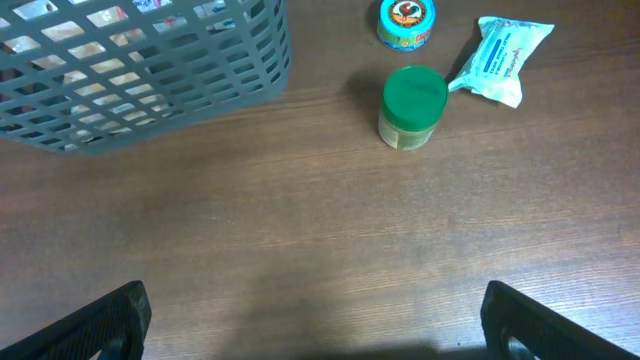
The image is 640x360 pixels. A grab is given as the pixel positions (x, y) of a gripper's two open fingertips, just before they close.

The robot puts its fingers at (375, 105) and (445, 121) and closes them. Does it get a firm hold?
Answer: Yes

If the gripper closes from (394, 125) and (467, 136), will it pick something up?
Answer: No

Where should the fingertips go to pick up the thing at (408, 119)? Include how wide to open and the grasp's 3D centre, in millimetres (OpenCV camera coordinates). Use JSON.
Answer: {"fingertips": [[373, 97], [449, 118]], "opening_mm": 86, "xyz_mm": [105, -80, 364]}

